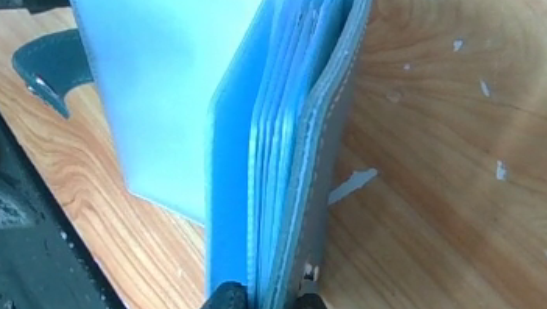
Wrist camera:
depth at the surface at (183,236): 26 centimetres
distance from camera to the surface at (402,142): 19 centimetres
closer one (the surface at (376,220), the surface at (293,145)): the surface at (293,145)
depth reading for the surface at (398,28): 19 centimetres
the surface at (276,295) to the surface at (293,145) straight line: 3 centimetres
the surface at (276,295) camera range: 12 centimetres
